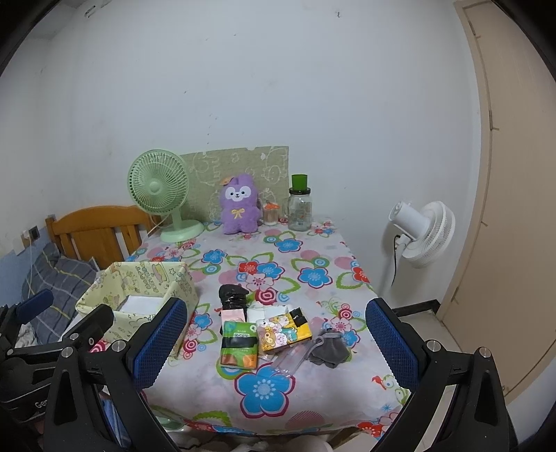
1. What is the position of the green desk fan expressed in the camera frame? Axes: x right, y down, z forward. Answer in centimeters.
(-35.9, -18.6, 55.5)
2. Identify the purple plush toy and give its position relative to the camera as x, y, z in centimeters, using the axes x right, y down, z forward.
(-12.1, -7.6, 70.9)
